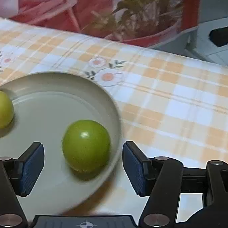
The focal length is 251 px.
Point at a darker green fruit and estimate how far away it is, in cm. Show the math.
Position in the image: (85, 145)
Edges: (82, 174), (89, 119)
Apparent span = √((89 - 82)² + (174 - 119)²) = 55 px
Physical span ≈ 5.3 cm
Distance = focal length × physical span / apparent span = 251 × 5.3 / 55 = 24.2 cm
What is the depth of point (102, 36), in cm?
78.5
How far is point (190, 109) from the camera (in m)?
0.281
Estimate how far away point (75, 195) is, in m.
0.213
